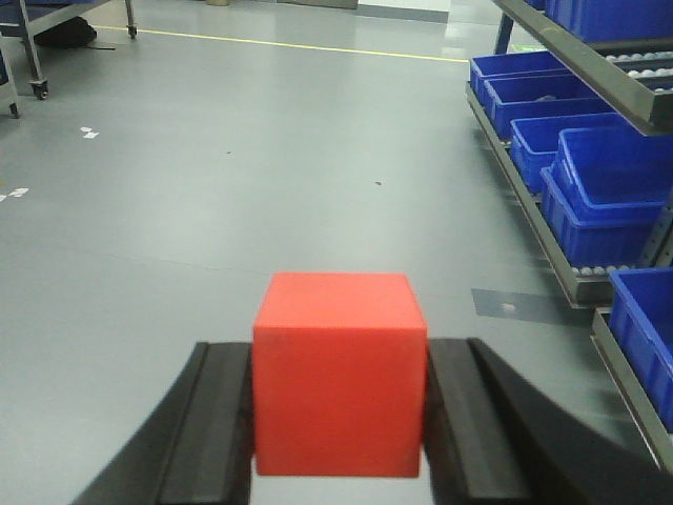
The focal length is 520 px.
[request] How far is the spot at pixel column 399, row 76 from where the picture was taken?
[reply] 3.53 metres
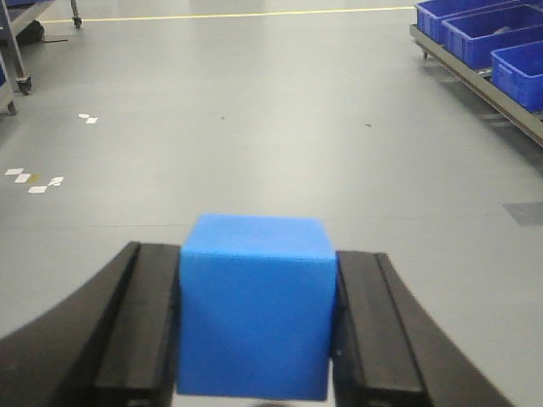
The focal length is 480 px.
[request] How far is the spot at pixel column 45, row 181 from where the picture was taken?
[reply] 1.94 metres
